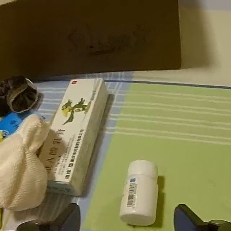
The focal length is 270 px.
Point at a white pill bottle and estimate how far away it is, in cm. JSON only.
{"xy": [139, 193], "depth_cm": 19.9}
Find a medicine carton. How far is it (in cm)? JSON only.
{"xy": [78, 134], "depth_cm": 24.3}
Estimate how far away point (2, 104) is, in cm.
29.9
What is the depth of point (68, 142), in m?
0.24
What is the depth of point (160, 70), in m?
0.31
